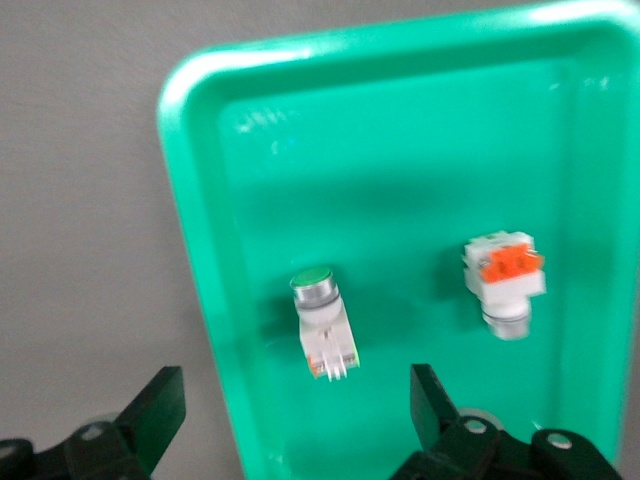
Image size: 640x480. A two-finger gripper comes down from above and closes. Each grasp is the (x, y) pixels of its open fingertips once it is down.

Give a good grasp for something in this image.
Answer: [[441, 305], [553, 263]]

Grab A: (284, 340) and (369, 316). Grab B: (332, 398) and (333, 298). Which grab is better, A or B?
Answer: A

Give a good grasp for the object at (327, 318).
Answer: [[283, 324], [361, 303]]

